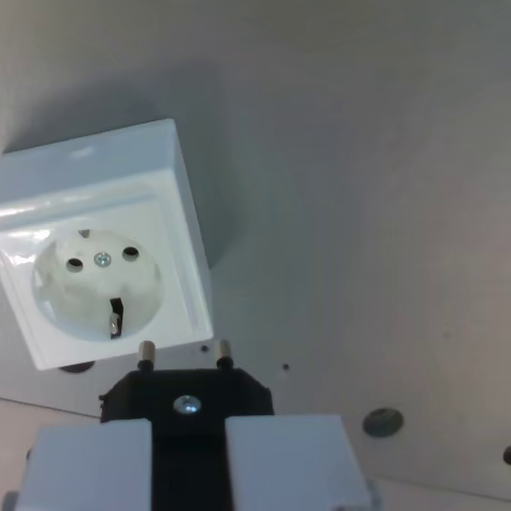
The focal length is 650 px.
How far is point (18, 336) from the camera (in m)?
0.267
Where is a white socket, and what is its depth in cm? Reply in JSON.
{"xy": [88, 224], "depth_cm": 18.9}
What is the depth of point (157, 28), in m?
0.208
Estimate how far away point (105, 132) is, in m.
0.224
